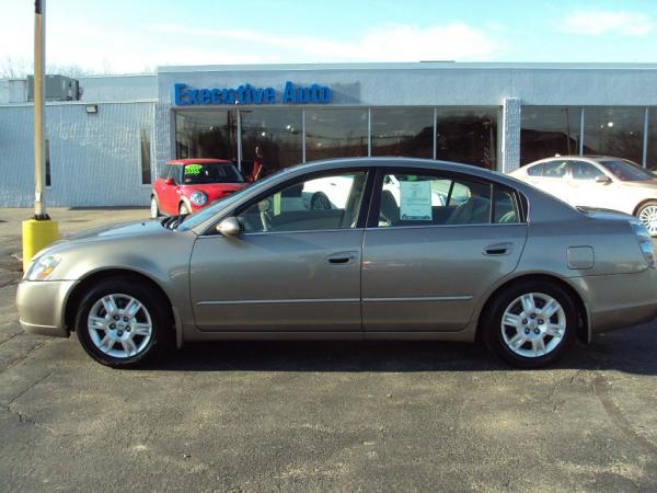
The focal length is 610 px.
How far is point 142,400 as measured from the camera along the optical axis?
158 inches

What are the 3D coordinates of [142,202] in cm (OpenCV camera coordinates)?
(-591, -141, 1941)

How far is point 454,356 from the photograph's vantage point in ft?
16.0

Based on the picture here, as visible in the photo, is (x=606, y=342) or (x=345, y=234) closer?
(x=345, y=234)

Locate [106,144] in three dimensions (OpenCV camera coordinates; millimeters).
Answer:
(-7001, -3233, 19250)

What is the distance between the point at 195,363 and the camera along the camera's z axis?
15.6 ft

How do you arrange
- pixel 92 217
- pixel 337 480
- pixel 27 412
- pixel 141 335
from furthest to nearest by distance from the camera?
pixel 92 217
pixel 141 335
pixel 27 412
pixel 337 480

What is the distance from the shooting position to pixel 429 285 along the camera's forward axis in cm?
439

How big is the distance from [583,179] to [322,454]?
404 inches

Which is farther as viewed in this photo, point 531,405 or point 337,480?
point 531,405

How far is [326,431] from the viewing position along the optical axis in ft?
11.7

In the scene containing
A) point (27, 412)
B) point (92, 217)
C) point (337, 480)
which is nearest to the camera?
point (337, 480)

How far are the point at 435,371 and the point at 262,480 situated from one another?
6.22ft

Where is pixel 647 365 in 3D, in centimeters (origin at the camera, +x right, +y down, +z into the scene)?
(243, 91, 465)

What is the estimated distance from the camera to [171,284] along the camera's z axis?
4.40 metres

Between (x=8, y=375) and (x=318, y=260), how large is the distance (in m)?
2.45

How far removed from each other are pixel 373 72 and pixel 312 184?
13403 millimetres

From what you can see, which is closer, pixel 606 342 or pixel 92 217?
pixel 606 342

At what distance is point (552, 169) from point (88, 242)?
10.3 metres

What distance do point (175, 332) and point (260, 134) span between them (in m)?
14.0

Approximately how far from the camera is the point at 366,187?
15.0 feet

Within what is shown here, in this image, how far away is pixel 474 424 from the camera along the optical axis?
365 centimetres

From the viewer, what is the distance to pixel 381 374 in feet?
14.8
